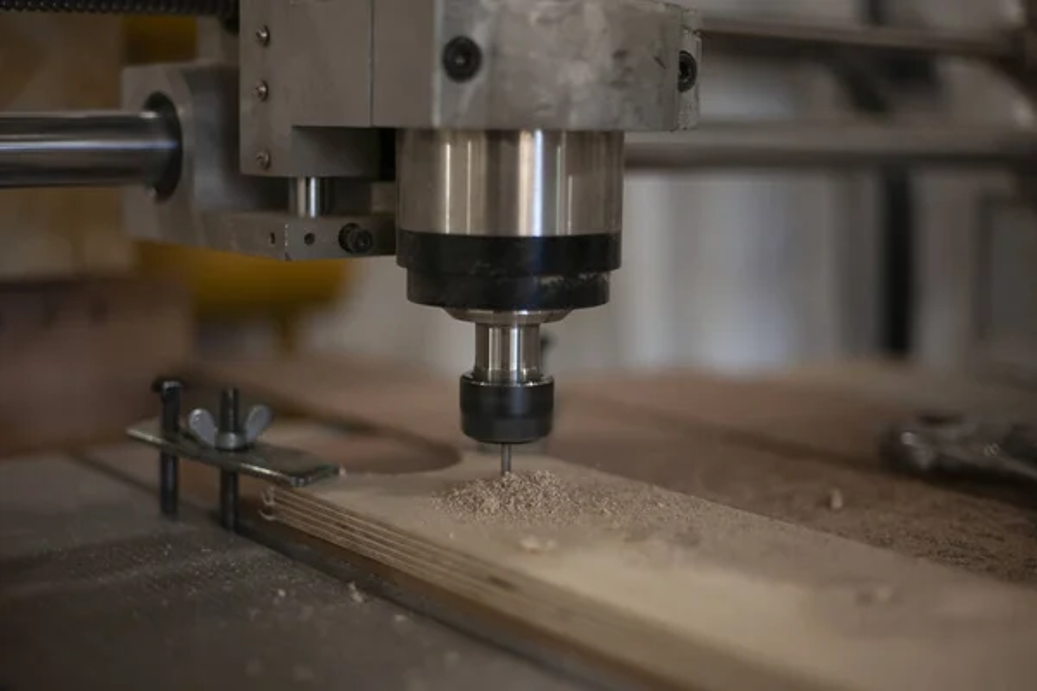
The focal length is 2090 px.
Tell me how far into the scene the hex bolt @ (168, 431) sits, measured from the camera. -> 788 millimeters
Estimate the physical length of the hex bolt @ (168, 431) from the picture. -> 53 millimeters
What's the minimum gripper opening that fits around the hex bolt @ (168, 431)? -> 10 millimeters
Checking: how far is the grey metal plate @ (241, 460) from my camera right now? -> 764 millimeters
